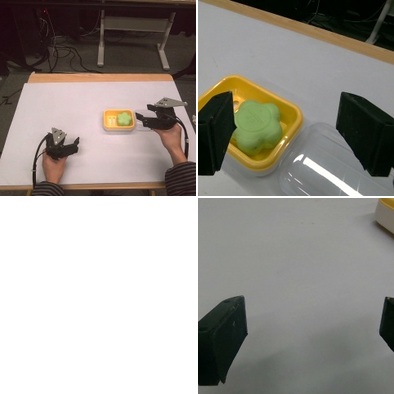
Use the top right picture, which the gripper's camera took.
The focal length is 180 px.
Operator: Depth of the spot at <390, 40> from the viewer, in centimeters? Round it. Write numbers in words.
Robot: one hundred seventy-one centimetres
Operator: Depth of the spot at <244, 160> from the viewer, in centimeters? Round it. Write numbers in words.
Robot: seventeen centimetres
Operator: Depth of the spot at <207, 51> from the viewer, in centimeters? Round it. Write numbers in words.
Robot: thirty-four centimetres
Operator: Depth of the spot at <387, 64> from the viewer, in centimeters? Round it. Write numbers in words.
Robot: thirty-five centimetres
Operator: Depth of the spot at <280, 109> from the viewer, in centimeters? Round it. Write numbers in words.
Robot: twenty-three centimetres
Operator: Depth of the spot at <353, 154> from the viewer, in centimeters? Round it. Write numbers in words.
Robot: twenty-three centimetres
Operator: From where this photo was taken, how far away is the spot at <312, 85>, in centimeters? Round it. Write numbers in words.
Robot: thirty centimetres
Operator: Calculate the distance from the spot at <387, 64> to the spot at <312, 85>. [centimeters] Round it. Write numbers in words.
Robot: fifteen centimetres
